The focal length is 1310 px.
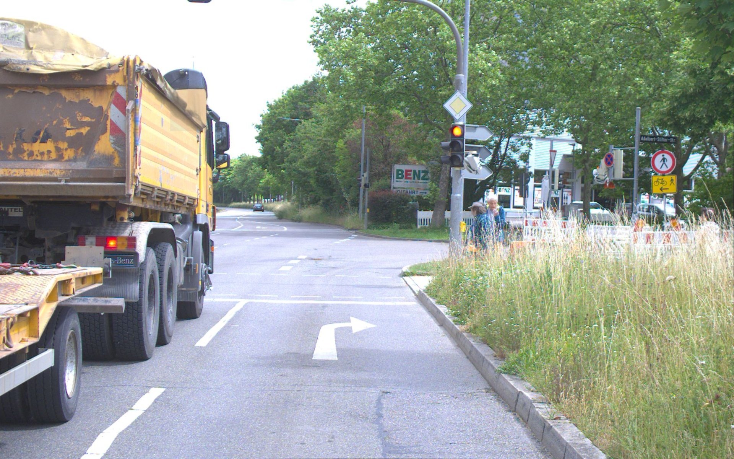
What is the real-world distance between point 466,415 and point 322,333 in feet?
19.9

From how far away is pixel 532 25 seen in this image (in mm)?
59370

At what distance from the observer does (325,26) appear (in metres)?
61.0

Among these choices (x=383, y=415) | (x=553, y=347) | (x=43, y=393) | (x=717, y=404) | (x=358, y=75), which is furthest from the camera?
(x=358, y=75)

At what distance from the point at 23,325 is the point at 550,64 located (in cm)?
6400

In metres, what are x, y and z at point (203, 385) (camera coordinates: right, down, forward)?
(-1.36, 1.34, 11.03)

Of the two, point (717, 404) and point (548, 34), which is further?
point (548, 34)

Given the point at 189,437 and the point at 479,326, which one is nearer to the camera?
the point at 189,437

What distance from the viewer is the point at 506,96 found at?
56.9 metres

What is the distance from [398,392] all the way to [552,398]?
178cm

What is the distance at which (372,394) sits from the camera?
10721mm

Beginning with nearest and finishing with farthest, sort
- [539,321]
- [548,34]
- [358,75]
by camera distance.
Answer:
[539,321] → [358,75] → [548,34]

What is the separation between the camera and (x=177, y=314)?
44.7 ft

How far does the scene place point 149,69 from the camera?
37.2 feet

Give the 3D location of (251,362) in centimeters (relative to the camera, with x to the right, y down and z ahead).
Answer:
(-109, 132, 1263)

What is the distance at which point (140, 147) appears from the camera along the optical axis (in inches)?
433

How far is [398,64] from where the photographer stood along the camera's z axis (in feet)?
206

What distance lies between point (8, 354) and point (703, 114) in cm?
2766

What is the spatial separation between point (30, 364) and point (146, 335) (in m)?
4.49

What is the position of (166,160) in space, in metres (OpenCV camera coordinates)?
(-1.87, -0.60, 12.39)

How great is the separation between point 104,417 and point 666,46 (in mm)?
44756

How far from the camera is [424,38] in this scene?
60.2 metres
